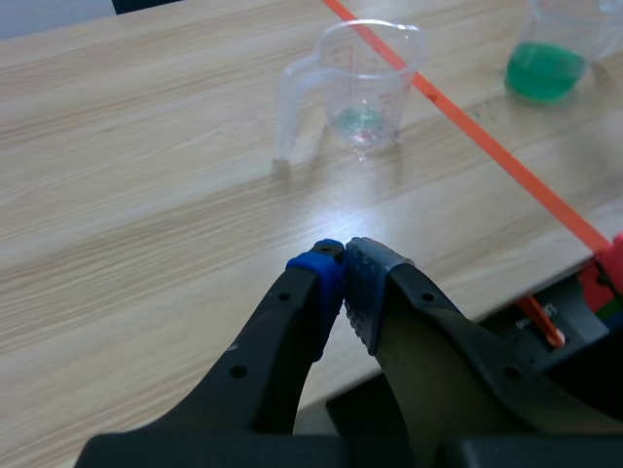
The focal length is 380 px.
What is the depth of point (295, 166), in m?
0.361
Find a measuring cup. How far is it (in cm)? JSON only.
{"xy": [364, 90], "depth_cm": 31.2}
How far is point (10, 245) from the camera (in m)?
0.316
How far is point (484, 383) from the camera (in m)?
0.065
